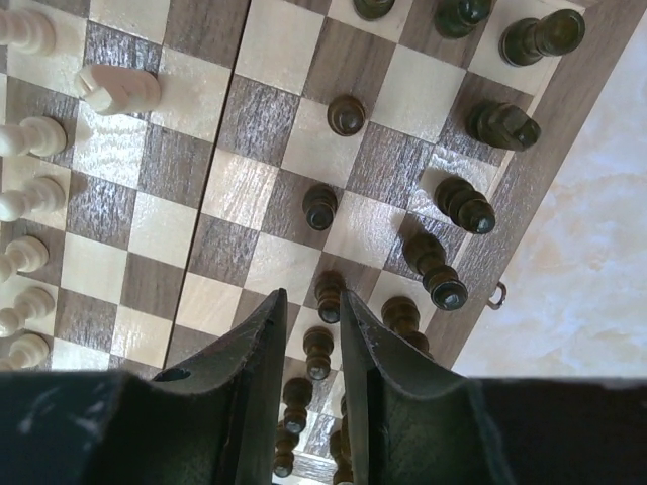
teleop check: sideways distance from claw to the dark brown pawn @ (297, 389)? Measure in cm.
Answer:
Estimate: 1.0 cm to the left.
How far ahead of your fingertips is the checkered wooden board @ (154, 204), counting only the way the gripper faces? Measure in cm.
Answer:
Roughly 4.8 cm ahead of the tips.
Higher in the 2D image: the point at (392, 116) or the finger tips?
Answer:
In the 2D image, the point at (392, 116) appears higher than the finger tips.
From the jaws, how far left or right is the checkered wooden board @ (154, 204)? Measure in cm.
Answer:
About 7.2 cm to the left, I think.
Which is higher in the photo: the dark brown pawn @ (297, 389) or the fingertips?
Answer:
The fingertips are higher in the photo.
